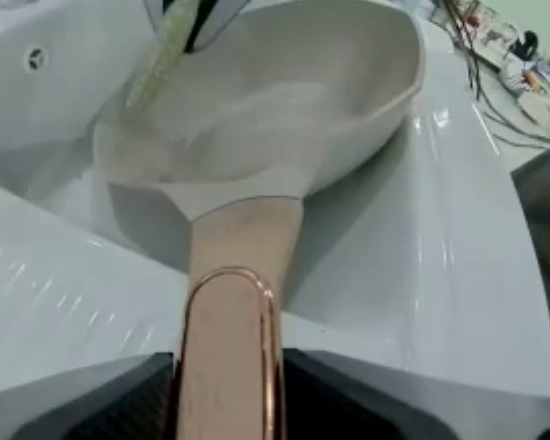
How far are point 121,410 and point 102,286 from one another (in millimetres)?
71

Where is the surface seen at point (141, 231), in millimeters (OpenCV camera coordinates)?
(-106, 10, 231)

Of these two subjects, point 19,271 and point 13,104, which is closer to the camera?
point 19,271

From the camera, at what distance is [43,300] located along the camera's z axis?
4.26 inches

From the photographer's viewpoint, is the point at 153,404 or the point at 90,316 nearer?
the point at 153,404

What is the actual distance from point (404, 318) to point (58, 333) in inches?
5.76

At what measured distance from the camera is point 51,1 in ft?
0.581

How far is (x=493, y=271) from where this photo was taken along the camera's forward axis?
141 mm

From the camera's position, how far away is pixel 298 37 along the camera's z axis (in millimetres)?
280

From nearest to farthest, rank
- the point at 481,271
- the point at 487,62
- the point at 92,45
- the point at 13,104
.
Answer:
the point at 481,271 < the point at 13,104 < the point at 92,45 < the point at 487,62

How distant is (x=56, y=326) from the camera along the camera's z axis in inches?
4.07

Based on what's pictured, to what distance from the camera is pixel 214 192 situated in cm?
14.9

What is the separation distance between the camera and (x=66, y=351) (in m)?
0.099

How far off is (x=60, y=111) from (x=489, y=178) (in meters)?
0.342

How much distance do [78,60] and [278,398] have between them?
301 millimetres

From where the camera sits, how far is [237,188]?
14.4 cm

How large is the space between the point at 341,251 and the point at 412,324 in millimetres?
65

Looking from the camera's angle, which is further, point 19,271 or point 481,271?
point 481,271

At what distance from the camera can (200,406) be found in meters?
0.076

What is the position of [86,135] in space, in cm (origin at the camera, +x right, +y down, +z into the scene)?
(-19.0, -8.7, 27.0)

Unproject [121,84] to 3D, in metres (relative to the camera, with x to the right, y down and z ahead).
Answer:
(-0.169, -0.153, 0.299)

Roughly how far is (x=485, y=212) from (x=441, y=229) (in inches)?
1.39

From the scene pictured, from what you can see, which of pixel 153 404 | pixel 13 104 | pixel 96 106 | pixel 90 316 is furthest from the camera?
pixel 96 106
